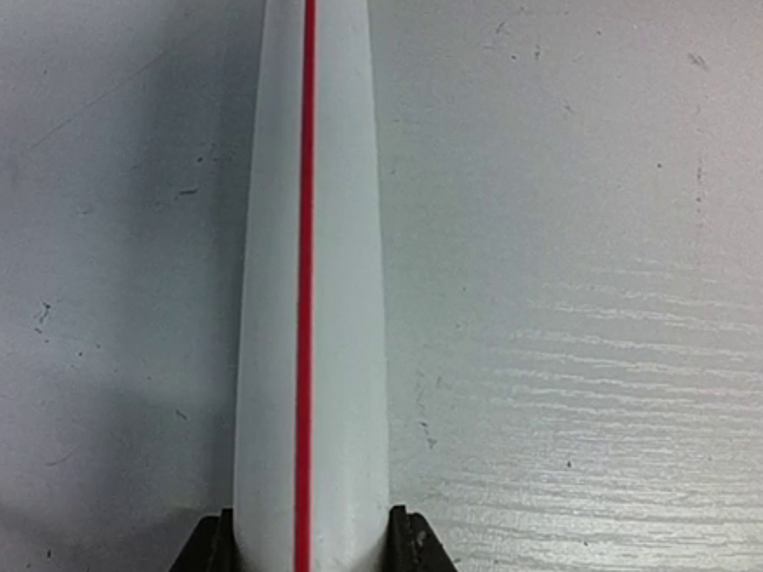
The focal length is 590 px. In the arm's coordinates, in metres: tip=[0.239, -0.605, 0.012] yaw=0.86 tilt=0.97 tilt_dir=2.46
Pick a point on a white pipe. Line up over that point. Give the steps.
White pipe: pixel (311, 376)
Where the gripper would land: (320, 535)
Error right in the picture ≈ 0.000 m
Error up in the picture ≈ 0.023 m
Picture right, in the arm's axes = (cos(yaw), sin(yaw)) = (cos(0.86), sin(0.86)) = (0.652, 0.758)
Picture up, in the arm's axes = (-sin(yaw), cos(yaw)) = (-0.758, 0.652)
Move = error right × picture right + error up × picture up = 0.000 × (0.652, 0.758) + 0.023 × (-0.758, 0.652) = (-0.017, 0.015) m
New position = tip + move = (0.239, -0.605) + (-0.017, 0.015) = (0.222, -0.590) m
Distance to move = √((-0.017)² + 0.015²) = 0.023 m
Lined up before moving (within 0.02 m)? 0.023 ≥ 0.02, so no
